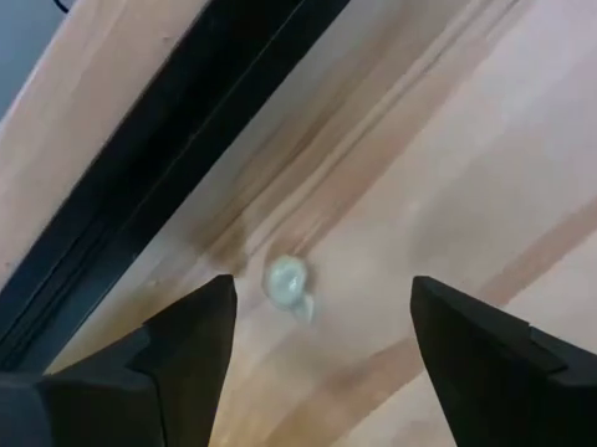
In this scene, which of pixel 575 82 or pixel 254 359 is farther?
pixel 254 359

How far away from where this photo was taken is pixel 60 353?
0.387ft

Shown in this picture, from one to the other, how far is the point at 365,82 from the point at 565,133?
0.054 metres

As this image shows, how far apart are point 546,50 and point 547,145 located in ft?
0.077

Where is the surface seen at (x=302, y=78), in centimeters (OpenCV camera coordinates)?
(0.1, -3.4, 9.5)

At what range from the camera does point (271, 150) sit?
10.1 cm

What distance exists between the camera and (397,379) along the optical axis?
5.13 inches

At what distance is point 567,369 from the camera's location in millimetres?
61

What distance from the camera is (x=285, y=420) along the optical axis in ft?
0.442

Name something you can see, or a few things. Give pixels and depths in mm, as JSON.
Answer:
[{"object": "tiny pale trinket", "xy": [287, 284], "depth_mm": 116}, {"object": "black frame rail", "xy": [179, 149], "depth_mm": 94}]

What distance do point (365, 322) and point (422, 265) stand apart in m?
0.024

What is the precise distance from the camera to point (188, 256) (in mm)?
111

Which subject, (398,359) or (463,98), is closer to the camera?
(463,98)

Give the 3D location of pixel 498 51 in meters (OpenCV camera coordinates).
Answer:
(0.047, -0.041, 0.095)

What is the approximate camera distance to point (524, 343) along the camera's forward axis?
2.73 inches

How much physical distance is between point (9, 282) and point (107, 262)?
0.91 inches

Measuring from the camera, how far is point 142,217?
3.99 inches
